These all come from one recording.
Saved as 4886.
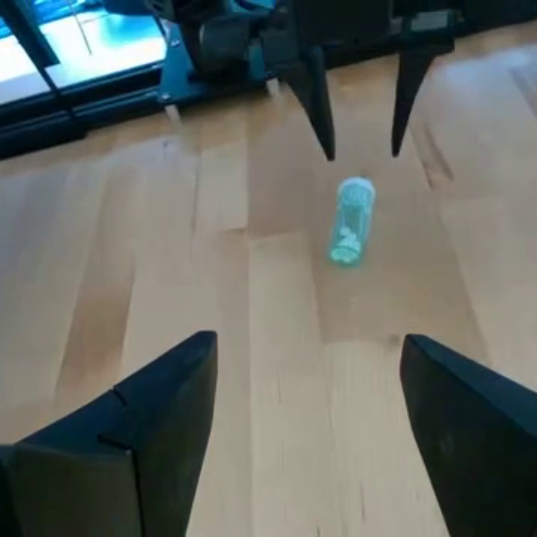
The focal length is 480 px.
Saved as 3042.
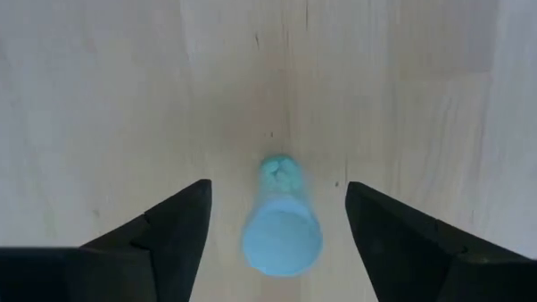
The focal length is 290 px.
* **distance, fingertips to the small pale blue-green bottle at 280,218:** 22 millimetres
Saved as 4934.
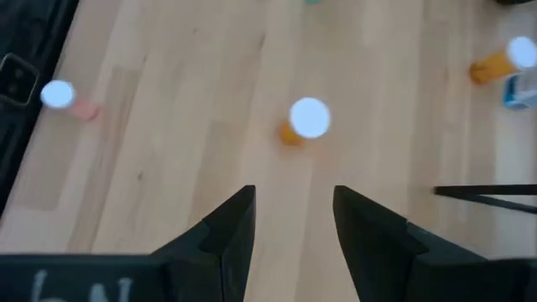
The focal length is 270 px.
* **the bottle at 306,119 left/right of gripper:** right
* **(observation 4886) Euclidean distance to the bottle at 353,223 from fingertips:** 242 millimetres
